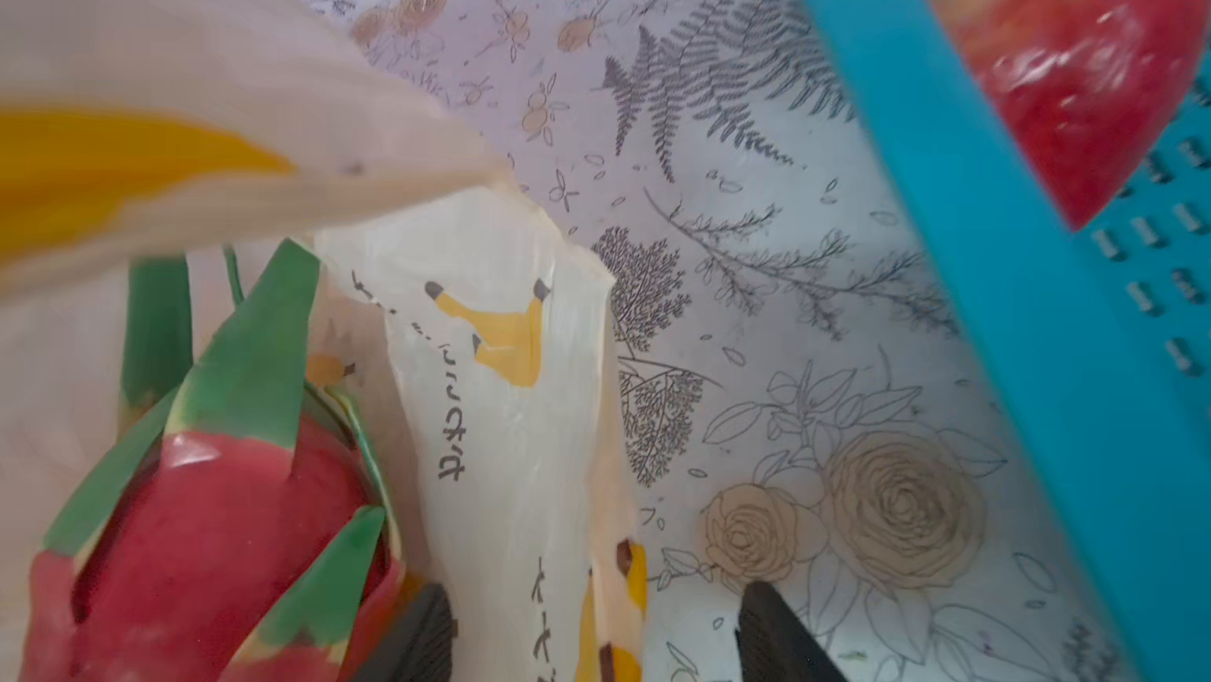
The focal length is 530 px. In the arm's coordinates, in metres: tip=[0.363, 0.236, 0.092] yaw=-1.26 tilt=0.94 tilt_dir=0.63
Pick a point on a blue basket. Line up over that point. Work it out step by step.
Blue basket: pixel (1164, 333)
Spot straight below the gripper: (691, 591)
Gap right in the image ≈ 0.126 m
Gap up in the image ≈ 0.056 m
Image right, in the arm's axes = (cos(yaw), sin(yaw)) = (cos(-1.26), sin(-1.26)) = (0.306, -0.952)
Image up, in the arm's axes = (-sin(yaw), cos(yaw)) = (0.952, 0.306)
Move = gap right × image right + gap up × image up = 0.126 × (0.306, -0.952) + 0.056 × (0.952, 0.306) = (0.092, -0.103) m
New position = tip + move = (0.363, 0.236) + (0.092, -0.103) = (0.455, 0.133) m
Distance to move = √(0.092² + (-0.103)²) = 0.138 m
Lined up already (within 0.02 m)? 0.138 ≥ 0.02, so no
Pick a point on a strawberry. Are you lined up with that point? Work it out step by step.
Strawberry: pixel (1074, 1)
Spot straight below the gripper: (691, 591)
Gap right in the image ≈ 0.109 m
Gap up in the image ≈ 0.115 m
Image right, in the arm's axes = (cos(yaw), sin(yaw)) = (cos(-1.26), sin(-1.26)) = (0.306, -0.952)
Image up, in the arm's axes = (-sin(yaw), cos(yaw)) = (0.952, 0.306)
Move = gap right × image right + gap up × image up = 0.109 × (0.306, -0.952) + 0.115 × (0.952, 0.306) = (0.143, -0.069) m
New position = tip + move = (0.363, 0.236) + (0.143, -0.069) = (0.506, 0.167) m
Distance to move = √(0.143² + (-0.069)²) = 0.159 m
Lined up (within 0.02 m)? 0.159 ≥ 0.02, so no
